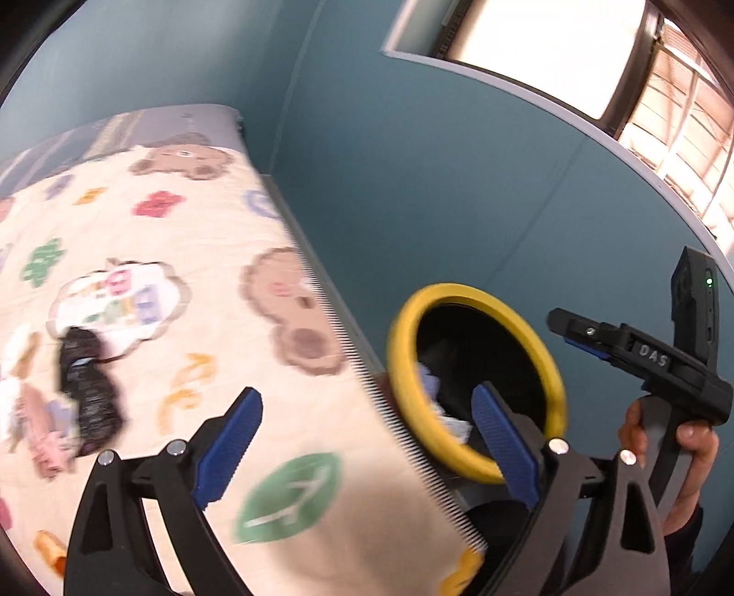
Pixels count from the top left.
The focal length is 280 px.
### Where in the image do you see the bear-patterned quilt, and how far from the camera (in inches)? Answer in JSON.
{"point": [184, 294], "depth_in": 10}

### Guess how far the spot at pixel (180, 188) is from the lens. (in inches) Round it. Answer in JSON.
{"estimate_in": 14}

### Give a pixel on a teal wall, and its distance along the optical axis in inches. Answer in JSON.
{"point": [436, 184], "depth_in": 23}

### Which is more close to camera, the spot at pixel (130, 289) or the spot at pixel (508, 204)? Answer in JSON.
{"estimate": "spot at pixel (130, 289)"}

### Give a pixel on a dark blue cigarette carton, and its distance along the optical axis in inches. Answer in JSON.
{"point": null, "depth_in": null}

